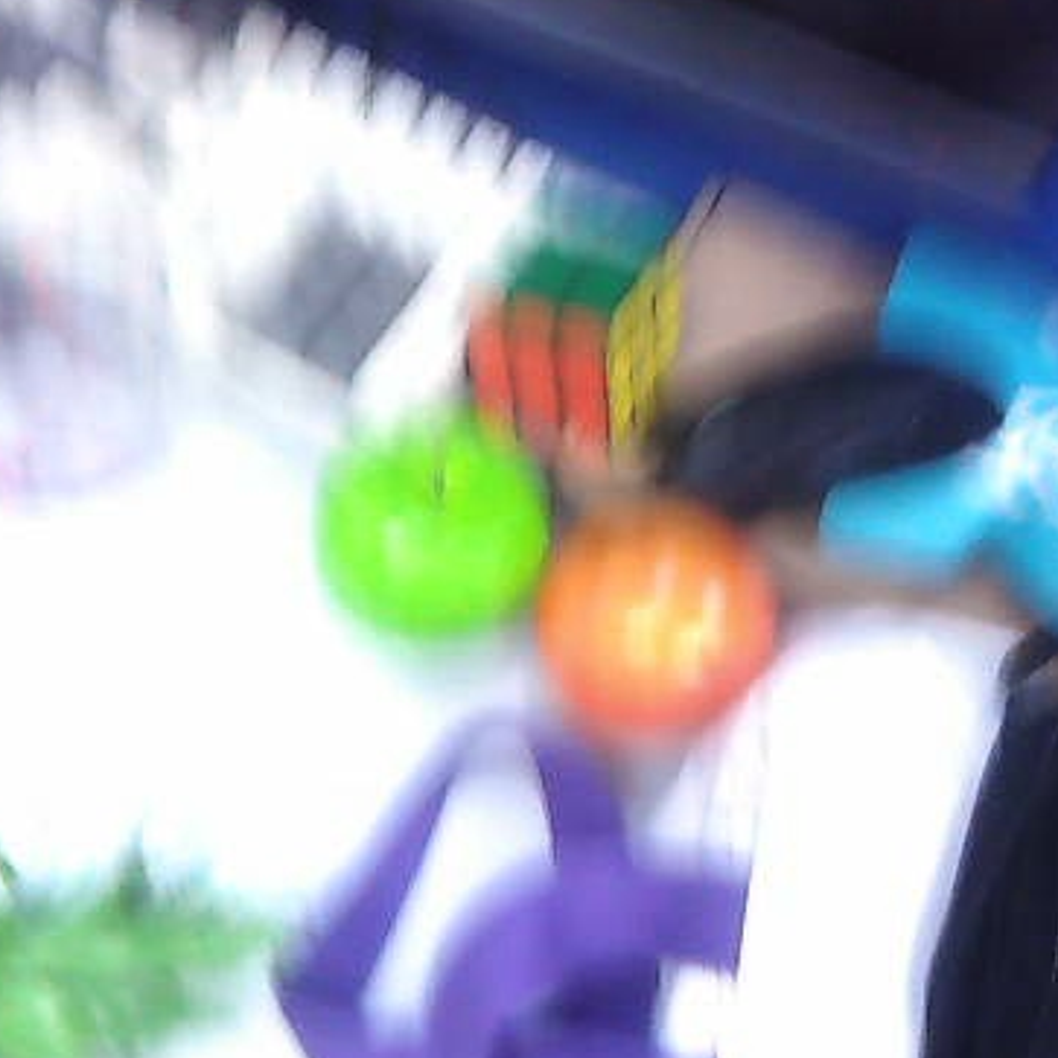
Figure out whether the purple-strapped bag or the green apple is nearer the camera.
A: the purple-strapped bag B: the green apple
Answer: A
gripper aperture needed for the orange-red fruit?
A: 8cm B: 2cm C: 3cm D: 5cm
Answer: A
